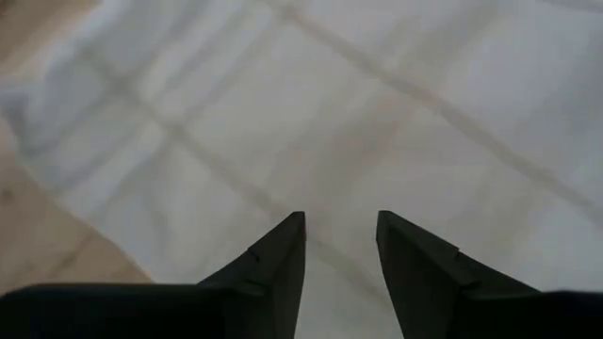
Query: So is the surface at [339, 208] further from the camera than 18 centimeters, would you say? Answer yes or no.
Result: no
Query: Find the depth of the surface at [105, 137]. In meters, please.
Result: 0.153 meters
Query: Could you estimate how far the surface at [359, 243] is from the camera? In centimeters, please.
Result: 13.4 centimeters
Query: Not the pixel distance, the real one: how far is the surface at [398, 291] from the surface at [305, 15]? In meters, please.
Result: 0.141 meters
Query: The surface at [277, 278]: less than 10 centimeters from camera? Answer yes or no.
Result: yes
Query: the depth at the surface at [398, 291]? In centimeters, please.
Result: 8.4 centimeters
